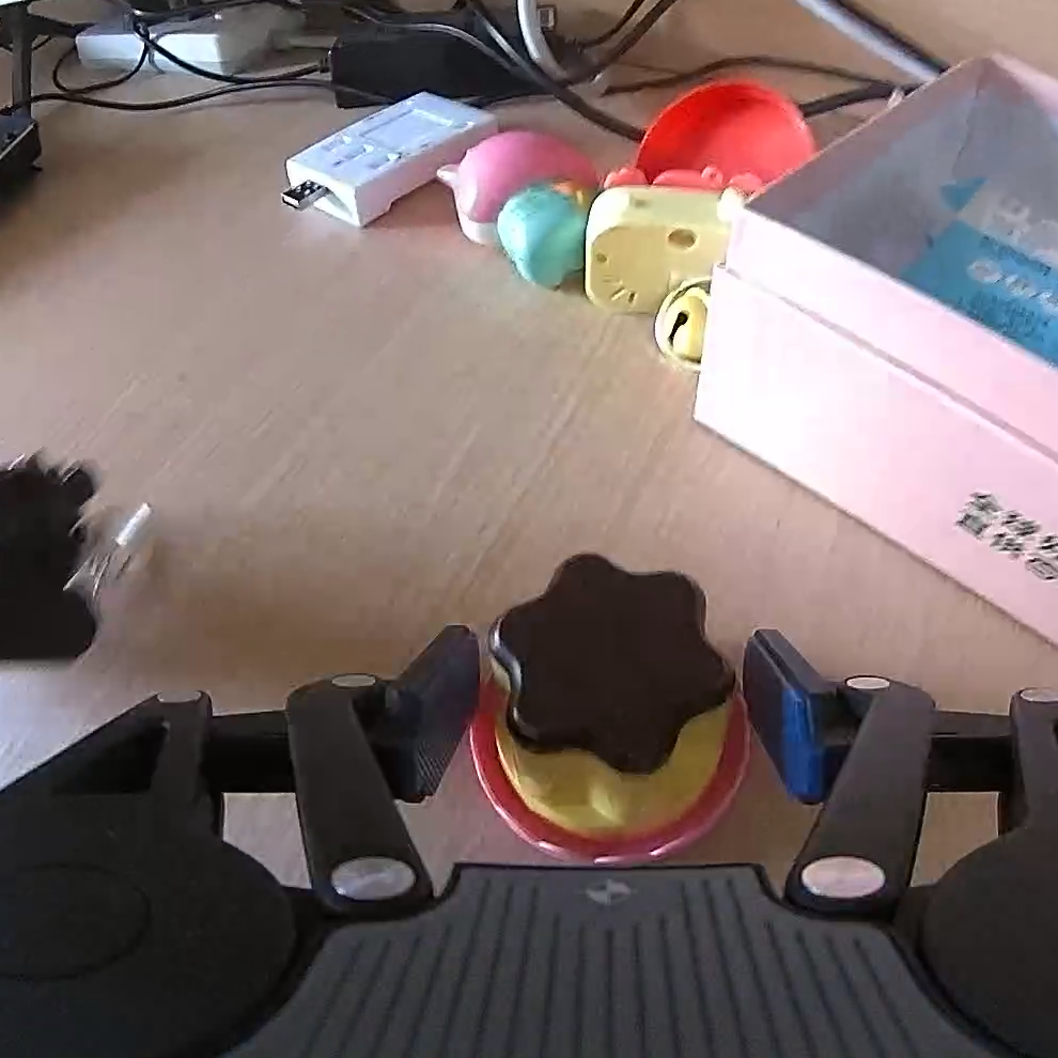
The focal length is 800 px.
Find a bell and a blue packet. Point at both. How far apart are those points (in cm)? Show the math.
Bell: at (683, 315), depth ≈ 22.4 cm
Blue packet: at (1020, 267), depth ≈ 19.8 cm
Offset across the image ≈ 9.4 cm
Depth offset = 22.4 - 19.8 = 2.6 cm
Distance = sqrt(offset across the image^2 + depth offset^2) = sqrt(9.4^2 + 2.6^2) = 9.8 cm
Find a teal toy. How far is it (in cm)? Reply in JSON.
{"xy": [544, 230], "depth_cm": 23.4}
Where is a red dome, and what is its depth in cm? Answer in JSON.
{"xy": [726, 128], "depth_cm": 25.5}
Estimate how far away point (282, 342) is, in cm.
23.5
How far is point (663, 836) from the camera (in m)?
0.11
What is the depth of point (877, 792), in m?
0.07
